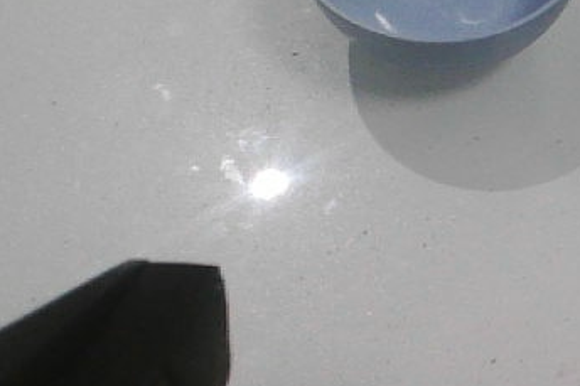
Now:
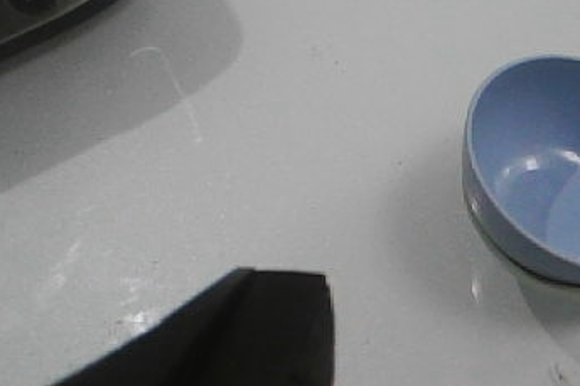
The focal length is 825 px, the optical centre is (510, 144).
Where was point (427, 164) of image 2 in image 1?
out of view
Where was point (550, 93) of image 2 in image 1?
out of view
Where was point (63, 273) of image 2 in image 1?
out of view
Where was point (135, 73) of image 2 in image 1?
out of view
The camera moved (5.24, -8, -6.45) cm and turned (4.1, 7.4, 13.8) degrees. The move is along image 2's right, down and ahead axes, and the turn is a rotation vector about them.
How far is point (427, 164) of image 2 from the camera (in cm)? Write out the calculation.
Same point in image 1: out of view, so can't triangulate
Estimated depth ≈ 50.5 cm
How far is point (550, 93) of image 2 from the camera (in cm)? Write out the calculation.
Same point in image 1: out of view, so can't triangulate
Estimated depth ≈ 46.8 cm
